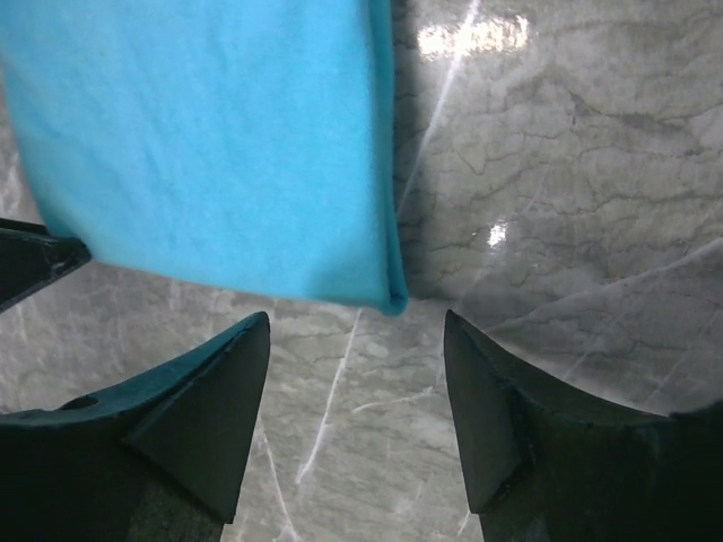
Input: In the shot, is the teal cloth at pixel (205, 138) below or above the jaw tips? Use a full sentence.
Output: The teal cloth at pixel (205, 138) appears above the jaw tips in the shot.
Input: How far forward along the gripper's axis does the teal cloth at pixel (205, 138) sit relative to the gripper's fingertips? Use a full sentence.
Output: Along the tool axis, the teal cloth at pixel (205, 138) sits beyond the tool tip by 6.5 centimetres.
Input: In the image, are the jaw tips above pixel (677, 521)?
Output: Yes.
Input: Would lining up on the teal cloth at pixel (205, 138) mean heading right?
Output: no
